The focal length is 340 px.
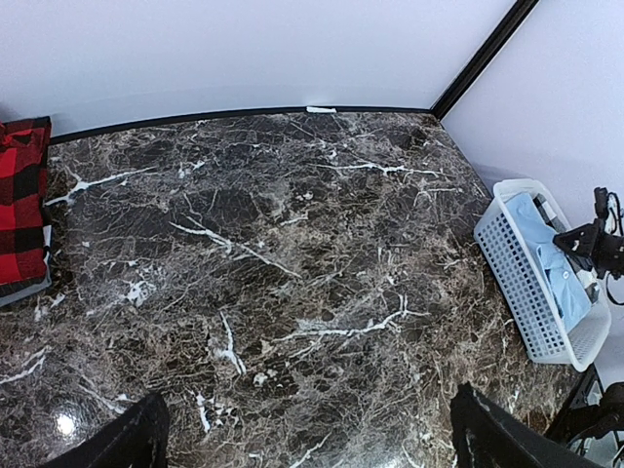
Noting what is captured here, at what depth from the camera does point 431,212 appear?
552 millimetres

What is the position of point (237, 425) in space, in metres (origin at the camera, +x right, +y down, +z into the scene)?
(-0.066, 0.190, 0.293)

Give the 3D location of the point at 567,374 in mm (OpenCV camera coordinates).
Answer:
(534, 282, 487)

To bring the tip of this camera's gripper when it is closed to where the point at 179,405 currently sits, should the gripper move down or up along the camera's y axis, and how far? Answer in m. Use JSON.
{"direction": "down", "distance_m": 0.112}

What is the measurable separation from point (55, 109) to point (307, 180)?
0.386 metres

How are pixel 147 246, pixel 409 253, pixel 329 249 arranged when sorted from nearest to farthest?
pixel 147 246
pixel 329 249
pixel 409 253

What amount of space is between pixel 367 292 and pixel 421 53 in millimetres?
497

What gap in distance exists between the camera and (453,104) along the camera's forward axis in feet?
2.508

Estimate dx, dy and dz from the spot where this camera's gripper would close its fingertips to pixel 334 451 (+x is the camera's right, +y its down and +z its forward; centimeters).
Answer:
(3.1, 17.9, 21.5)

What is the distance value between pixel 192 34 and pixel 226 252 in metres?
0.290

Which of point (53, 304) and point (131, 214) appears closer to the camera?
point (53, 304)

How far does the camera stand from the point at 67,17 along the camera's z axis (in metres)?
0.258

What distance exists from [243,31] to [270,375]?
0.440 meters

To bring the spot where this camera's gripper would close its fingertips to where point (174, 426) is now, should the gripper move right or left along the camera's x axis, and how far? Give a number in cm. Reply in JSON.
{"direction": "left", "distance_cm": 12.8}

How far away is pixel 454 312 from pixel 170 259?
0.401 meters

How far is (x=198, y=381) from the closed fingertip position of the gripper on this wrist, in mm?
253

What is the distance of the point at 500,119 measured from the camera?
2.188 feet

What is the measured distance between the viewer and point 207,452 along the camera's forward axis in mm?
269

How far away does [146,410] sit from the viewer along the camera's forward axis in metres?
0.079

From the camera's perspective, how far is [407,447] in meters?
0.333

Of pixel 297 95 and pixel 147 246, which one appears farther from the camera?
pixel 297 95

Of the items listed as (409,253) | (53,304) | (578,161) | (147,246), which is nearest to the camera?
(53,304)

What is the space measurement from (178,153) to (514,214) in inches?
20.96

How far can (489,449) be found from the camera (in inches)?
2.64

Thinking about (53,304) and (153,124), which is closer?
(53,304)

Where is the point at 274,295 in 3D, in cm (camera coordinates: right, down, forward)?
(-3.3, 7.0, 37.9)

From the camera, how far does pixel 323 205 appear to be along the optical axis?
1.543 feet
